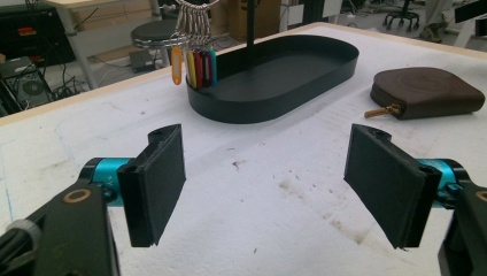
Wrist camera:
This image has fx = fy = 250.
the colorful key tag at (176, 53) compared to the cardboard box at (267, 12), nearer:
the colorful key tag
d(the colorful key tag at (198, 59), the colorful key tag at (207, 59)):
0.012 m
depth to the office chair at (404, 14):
2.710 m
